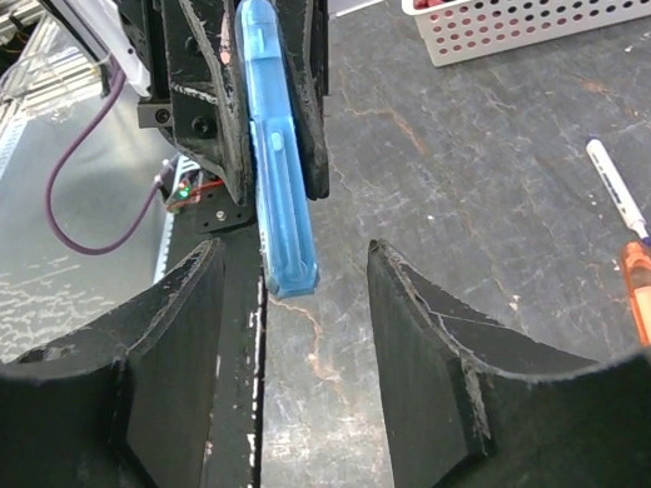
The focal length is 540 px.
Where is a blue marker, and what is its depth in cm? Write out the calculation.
Location: (287, 240)
Opposite edges: (253, 148), (295, 142)
Size in the image = √((295 − 253)² + (148 − 142)²) = 42 px
Actual size ≈ 1.1 cm
Distance from the camera = focal length × actual size / size in the image = 540 × 1.1 / 42 = 14.1 cm
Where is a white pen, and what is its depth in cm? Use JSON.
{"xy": [597, 150], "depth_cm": 45.4}
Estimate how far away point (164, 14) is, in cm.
19.6
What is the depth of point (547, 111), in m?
0.509
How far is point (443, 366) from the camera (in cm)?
6.9
